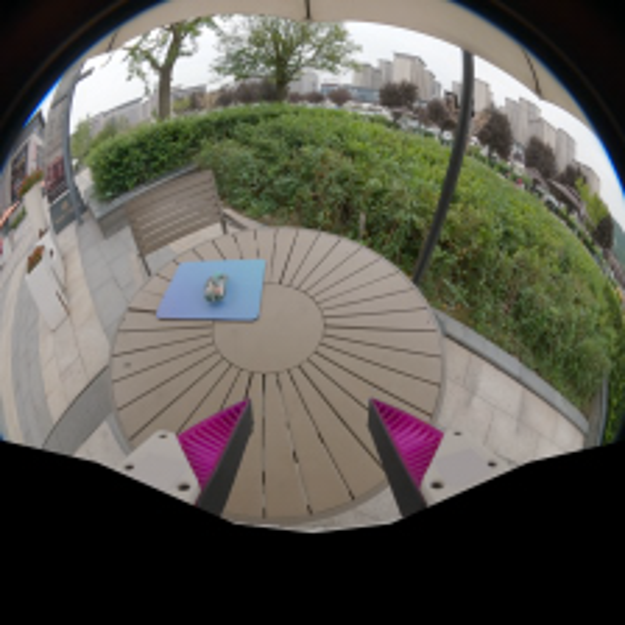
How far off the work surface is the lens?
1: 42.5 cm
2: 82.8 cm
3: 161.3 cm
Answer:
1
